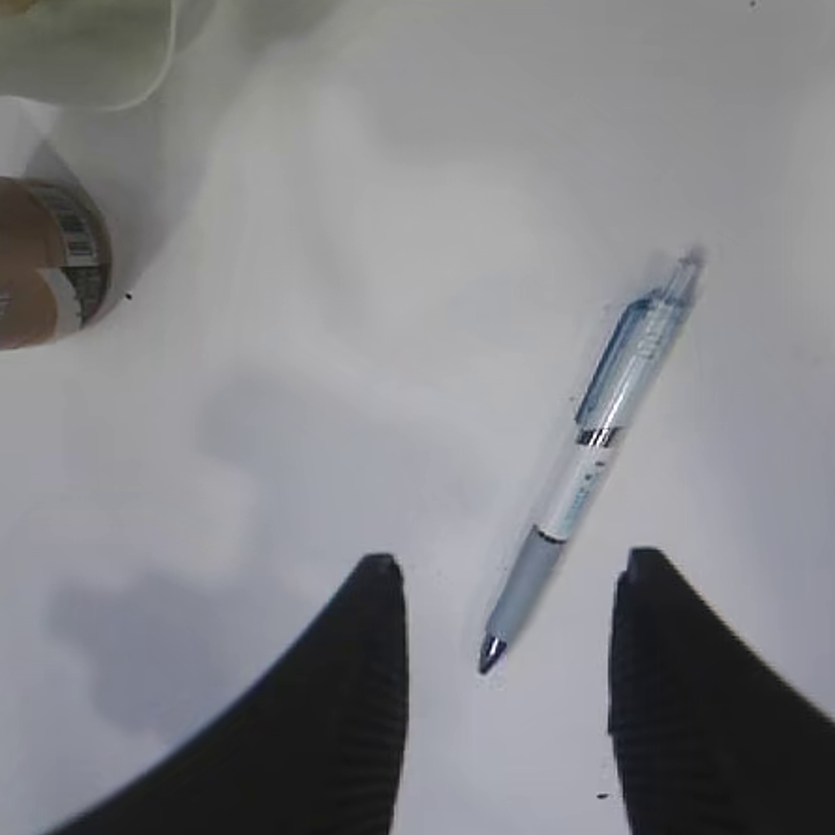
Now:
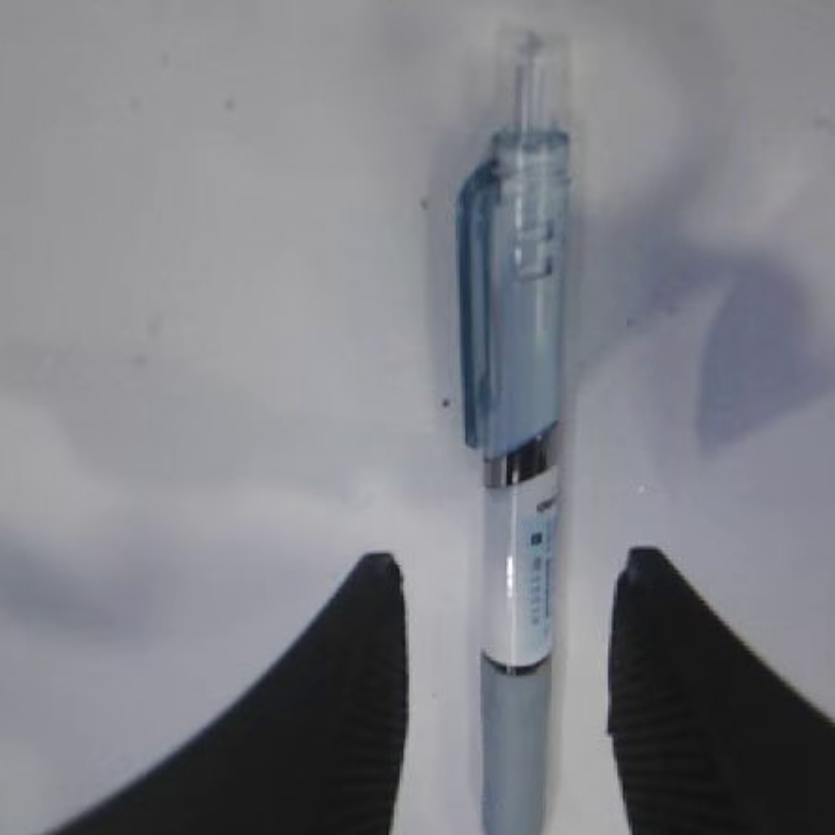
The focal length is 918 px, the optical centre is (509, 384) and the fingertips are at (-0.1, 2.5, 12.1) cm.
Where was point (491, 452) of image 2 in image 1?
[585, 428]
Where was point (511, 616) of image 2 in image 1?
[557, 509]
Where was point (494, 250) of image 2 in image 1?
[630, 337]
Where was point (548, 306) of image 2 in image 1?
[643, 373]
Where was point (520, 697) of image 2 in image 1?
[543, 552]
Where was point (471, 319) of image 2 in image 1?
[604, 365]
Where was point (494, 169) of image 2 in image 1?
[647, 303]
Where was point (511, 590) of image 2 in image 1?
[563, 496]
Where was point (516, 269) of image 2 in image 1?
[637, 350]
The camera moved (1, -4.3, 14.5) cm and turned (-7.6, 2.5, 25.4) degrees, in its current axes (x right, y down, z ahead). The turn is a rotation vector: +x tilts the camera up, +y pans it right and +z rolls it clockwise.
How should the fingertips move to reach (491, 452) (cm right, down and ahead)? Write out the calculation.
In image 1: (585, 428)
Lens distortion: small
Corrected for the turn = (585, 428) rotated by (7.6, -2.5, -25.4) degrees = (531, 282)
Disparity in y = 282 - 452 = -170 px
Pixels from centre = 282 - 384 = -102 px
Depth = (focal length * move down - pixels from centre * move ahead) / disparity = (918 * (-4.3) - (-102) * 14.5) / (-170) = (-3947.4 - (-1479)) / (-170) = -2468.4 / (-170) = 14.5 cm
Right of the camera = (x - centre x) * depth / focal length = (491 - 509) * 14.5 / 918 = -0.3 cm
Down from the camera = (y - centre y) * depth / focal length = (452 - 384) * 14.5 / 918 = 1.1 cm
Offset = (right, down, depth) - fingertips = (-0.3, 1.1, 14.5) - (-0.1, 2.5, 12.1) = (-0.2, -1.4, 2.4) cm
Would closing now pinch that exact spot? no
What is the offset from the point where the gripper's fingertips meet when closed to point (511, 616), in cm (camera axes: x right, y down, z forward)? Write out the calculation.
In image 1: (557, 509)
Lens distortion: small
Corrected for the turn = (557, 509) rotated by (7.6, -2.5, -25.4) degrees = (540, 367)
Disparity in y = 367 - 616 = -249 px
Pixels from centre = 367 - 384 = -17 px
Depth = (focal length * move down - pixels from centre * move ahead) / disparity = (918 * (-4.3) - (-17) * 14.5) / (-249) = (-3947.4 - (-246.5)) / (-249) = -3700.9 / (-249) = 14.9 cm
Right of the camera = (x - centre x) * depth / focal length = (511 - 509) * 14.9 / 918 = 0.0 cm
Down from the camera = (y - centre y) * depth / focal length = (616 - 384) * 14.9 / 918 = 3.8 cm
Offset = (right, down, depth) - fingertips = (0.0, 3.8, 14.9) - (-0.1, 2.5, 12.1) = (0.1, 1.3, 2.8) cm
Would closing now pinch that exact spot? no
